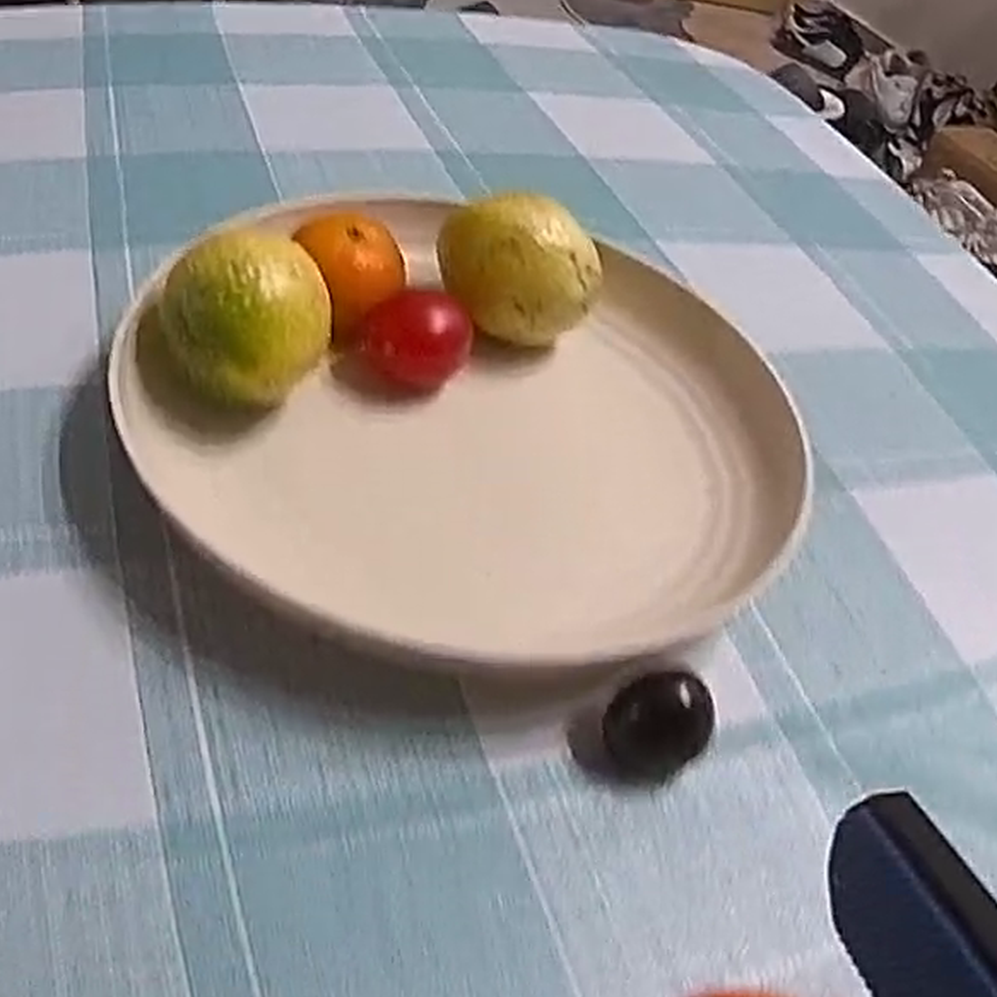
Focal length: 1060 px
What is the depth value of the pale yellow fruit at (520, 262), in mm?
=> Roughly 304 millimetres from the viewpoint.
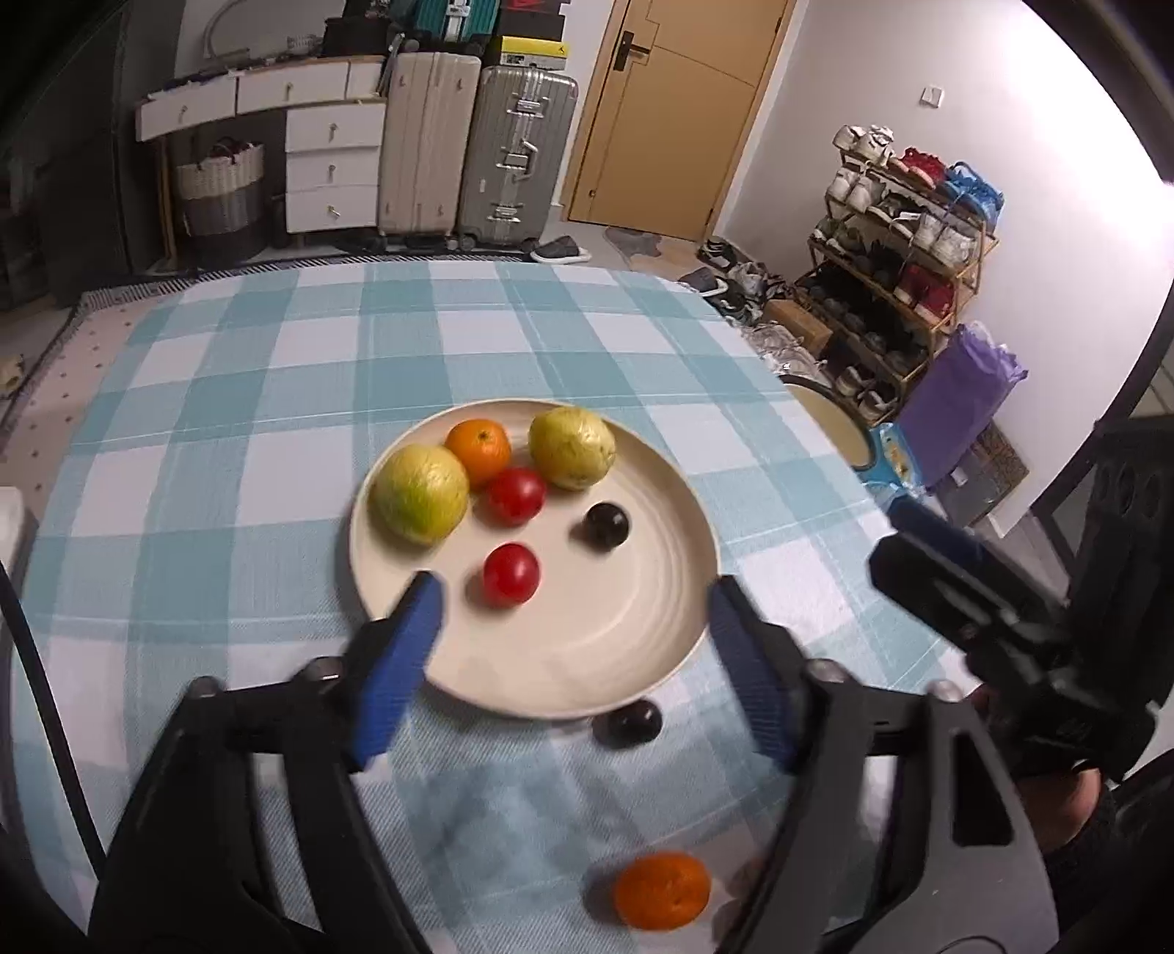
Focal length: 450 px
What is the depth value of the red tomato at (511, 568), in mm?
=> Roughly 208 millimetres from the viewpoint.
